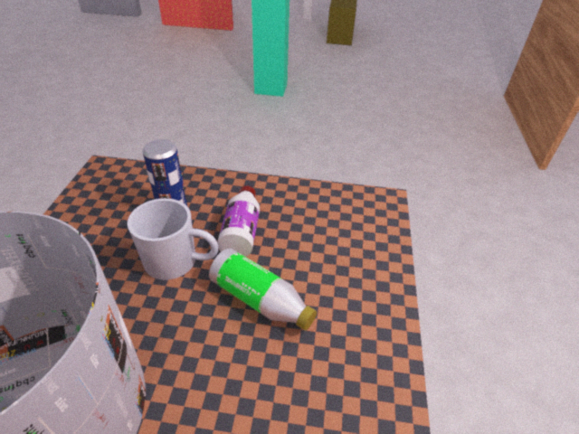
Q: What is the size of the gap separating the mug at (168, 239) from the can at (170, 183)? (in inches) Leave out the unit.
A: 1.9
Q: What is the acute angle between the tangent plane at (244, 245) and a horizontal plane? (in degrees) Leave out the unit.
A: 90
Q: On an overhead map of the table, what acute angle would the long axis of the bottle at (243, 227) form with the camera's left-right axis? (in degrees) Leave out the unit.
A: 86
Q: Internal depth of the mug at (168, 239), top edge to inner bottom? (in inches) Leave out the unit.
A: 3.4
